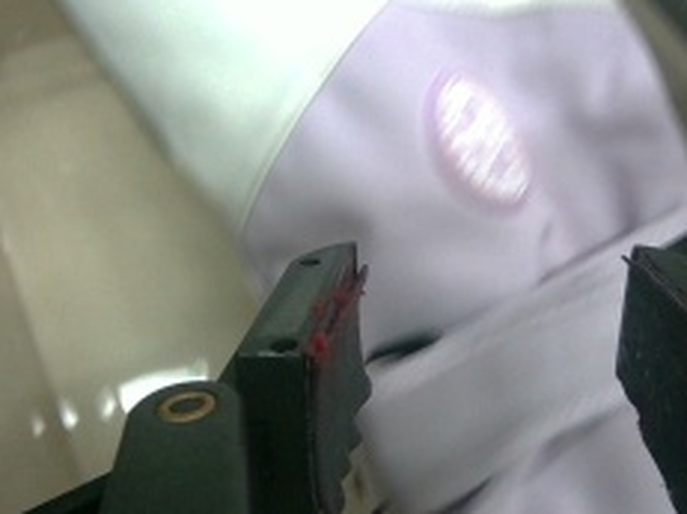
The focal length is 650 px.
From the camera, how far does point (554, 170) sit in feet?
0.423

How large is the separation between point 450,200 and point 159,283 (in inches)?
4.51

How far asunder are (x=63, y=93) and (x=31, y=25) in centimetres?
2.3

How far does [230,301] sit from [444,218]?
0.336 ft

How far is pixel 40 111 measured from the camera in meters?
0.229

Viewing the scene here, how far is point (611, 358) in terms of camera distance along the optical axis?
0.361 ft

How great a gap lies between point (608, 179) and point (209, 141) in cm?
7.9

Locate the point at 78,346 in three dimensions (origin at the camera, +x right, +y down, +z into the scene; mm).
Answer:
(-73, 25, 192)

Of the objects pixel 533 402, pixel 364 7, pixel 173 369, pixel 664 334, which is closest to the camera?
pixel 664 334

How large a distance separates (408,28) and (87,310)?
0.126 m

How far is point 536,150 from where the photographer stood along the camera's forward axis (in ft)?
0.427

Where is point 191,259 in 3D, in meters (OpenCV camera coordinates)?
(-0.046, 0.001, 0.207)

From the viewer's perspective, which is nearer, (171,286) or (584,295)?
(584,295)

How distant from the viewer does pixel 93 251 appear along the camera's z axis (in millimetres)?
207

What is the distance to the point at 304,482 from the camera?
0.245ft

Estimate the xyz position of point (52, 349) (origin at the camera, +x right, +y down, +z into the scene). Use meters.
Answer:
(-0.080, 0.026, 0.191)

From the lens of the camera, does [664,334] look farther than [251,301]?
No

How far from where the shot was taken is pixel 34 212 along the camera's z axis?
21.1 centimetres

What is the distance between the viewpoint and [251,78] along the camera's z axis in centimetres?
12.6

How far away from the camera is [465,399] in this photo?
0.103 metres

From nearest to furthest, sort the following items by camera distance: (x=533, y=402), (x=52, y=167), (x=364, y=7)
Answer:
1. (x=533, y=402)
2. (x=364, y=7)
3. (x=52, y=167)

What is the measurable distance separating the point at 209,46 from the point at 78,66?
0.421ft

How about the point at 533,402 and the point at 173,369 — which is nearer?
the point at 533,402
